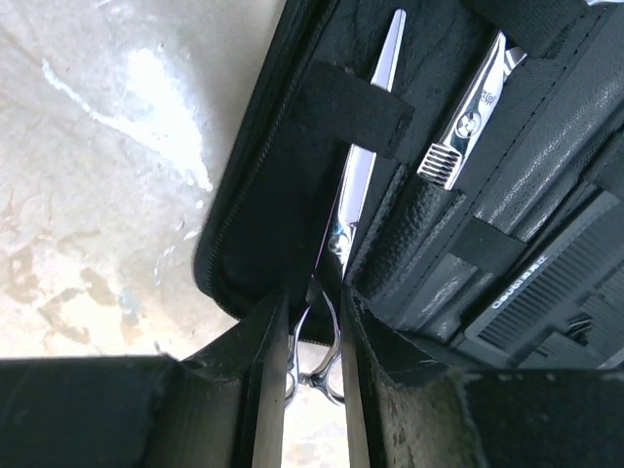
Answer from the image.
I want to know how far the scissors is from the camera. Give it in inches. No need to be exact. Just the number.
5
